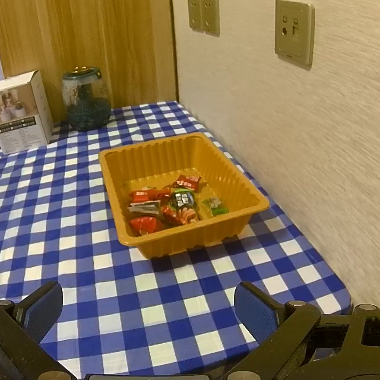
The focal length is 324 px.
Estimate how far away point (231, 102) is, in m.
0.633
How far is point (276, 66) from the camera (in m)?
0.441
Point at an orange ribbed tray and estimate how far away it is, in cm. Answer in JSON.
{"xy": [240, 186], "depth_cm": 49.6}
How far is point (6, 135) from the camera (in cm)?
78.8
